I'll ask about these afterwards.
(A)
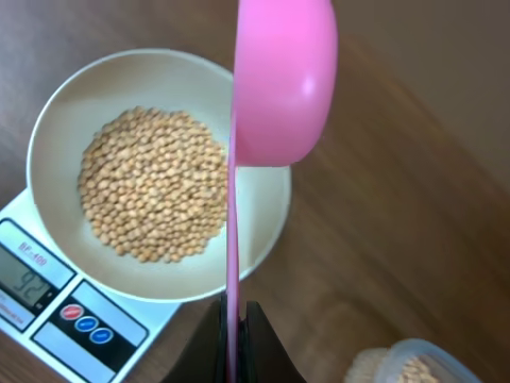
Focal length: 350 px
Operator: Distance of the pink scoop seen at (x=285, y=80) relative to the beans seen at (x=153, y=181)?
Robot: Best guess: 18.3 centimetres.
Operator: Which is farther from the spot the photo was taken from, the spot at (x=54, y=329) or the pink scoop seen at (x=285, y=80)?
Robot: I think the spot at (x=54, y=329).
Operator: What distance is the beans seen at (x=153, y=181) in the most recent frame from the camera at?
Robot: I'd estimate 25.9 centimetres.
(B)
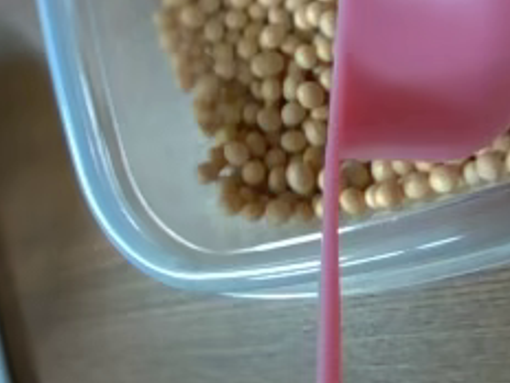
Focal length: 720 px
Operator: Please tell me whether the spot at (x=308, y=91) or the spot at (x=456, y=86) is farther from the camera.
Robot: The spot at (x=308, y=91) is more distant.
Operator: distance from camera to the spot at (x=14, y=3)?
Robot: Around 31.3 centimetres.
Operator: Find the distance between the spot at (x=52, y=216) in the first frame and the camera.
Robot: Approximately 20.1 centimetres.
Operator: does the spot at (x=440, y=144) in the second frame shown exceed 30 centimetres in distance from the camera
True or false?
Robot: False.
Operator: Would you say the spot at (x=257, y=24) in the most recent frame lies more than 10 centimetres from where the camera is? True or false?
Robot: True.
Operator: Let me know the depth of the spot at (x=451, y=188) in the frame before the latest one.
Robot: 46.9 centimetres or so.
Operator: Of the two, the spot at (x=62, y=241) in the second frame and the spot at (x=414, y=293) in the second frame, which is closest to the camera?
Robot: Should be the spot at (x=414, y=293) in the second frame.
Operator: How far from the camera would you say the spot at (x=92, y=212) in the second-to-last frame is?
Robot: I'd estimate 24.2 centimetres.
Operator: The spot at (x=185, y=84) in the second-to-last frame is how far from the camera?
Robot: Close to 25.9 centimetres.
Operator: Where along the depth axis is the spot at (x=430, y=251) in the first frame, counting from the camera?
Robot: About 43.0 centimetres.
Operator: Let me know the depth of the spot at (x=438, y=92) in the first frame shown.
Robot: Roughly 45.5 centimetres from the viewpoint.
